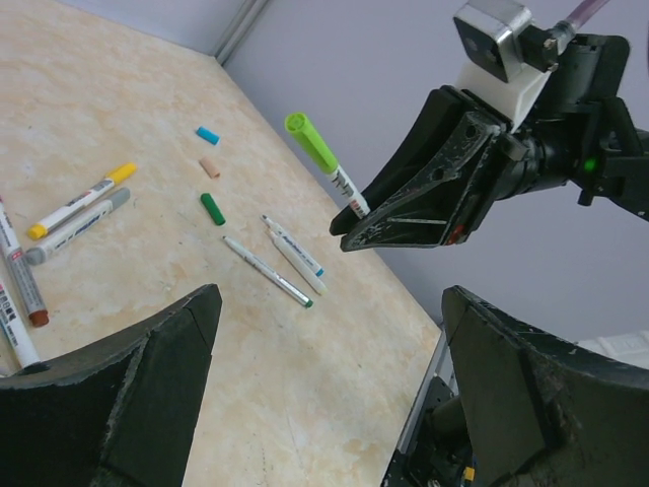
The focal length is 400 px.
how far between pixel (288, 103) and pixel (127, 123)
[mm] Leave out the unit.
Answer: 415
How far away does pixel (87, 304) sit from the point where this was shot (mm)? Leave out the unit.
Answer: 288
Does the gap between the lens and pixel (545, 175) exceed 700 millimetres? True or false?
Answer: False
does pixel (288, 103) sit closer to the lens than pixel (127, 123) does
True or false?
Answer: False
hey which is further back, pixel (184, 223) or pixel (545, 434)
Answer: pixel (184, 223)
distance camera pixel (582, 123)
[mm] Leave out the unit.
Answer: 301
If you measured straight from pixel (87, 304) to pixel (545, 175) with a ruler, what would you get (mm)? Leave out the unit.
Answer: 360
